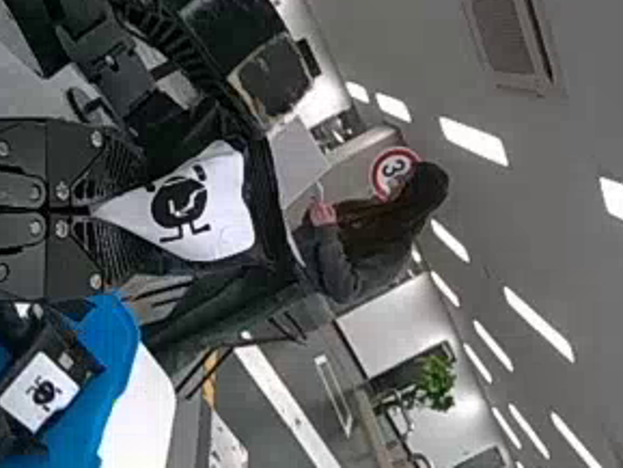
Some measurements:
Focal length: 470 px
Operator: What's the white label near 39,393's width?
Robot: About 5.8 centimetres.
